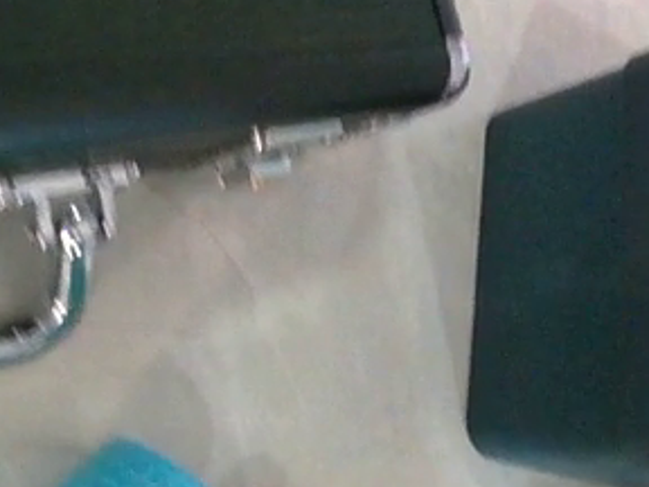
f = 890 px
Find out if the spot at pixel <249, 172> is farther than 100 millimetres from the camera
Write 1 for yes and 0 for no.
Answer:
1
What distance is the spot at pixel <454, 113> from the camera at?
Answer:
314 millimetres
Can you estimate how far the spot at pixel <100, 346> is from the spot at pixel <249, 172>?
Answer:
57 millimetres
Estimate the distance that separates the spot at pixel <251, 400> and the spot at pixel <492, 3>.
Answer:
183 millimetres
From the camera, how far is the spot at pixel <341, 46>?
Answer:
199 millimetres
